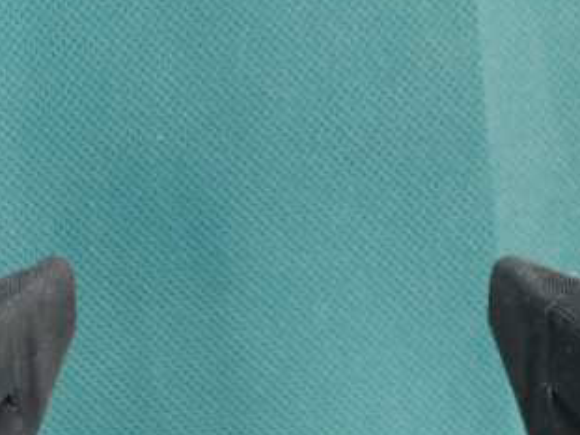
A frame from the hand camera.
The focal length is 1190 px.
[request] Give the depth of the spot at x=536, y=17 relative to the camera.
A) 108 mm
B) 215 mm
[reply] B)
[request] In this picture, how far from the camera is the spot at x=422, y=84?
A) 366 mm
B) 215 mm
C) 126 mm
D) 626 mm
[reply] B)
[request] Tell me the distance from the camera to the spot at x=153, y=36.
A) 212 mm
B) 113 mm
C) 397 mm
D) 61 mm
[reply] A)
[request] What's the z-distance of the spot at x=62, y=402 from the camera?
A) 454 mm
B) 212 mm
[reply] B)
